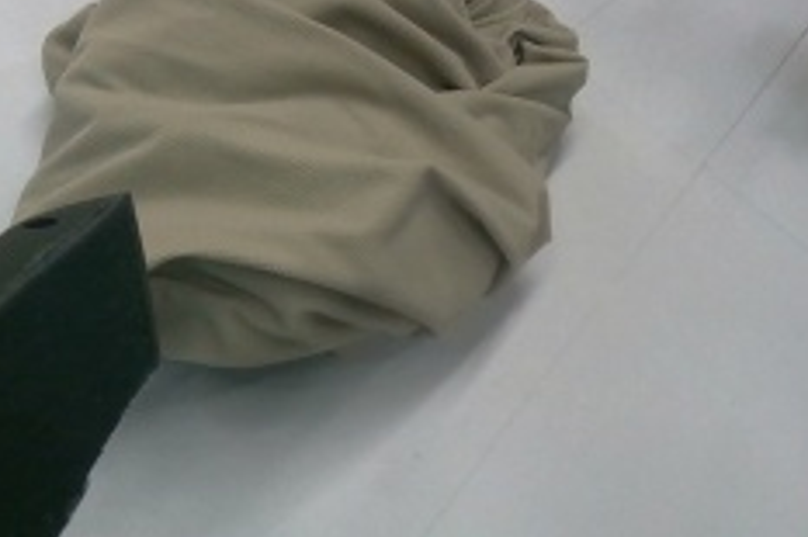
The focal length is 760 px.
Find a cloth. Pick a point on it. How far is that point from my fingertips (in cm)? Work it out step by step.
Where the fingertips would meet: pixel (504, 258), depth ≈ 10.8 cm
Cloth: pixel (310, 102), depth ≈ 20.9 cm
Ahead = object depth − fingertip depth = 20.9 − 10.8 = 10.1 cm
Right of the fingertips ≈ -5.0 cm
Down from the fingertips ≈ -4.8 cm
Total distance = √(ahead² + right² + down²) = √(10.1² + (-5.0)² + (-4.8)²) = 12.2 cm
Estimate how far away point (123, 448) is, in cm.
19.6
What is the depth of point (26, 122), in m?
0.240
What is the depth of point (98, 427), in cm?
7.9
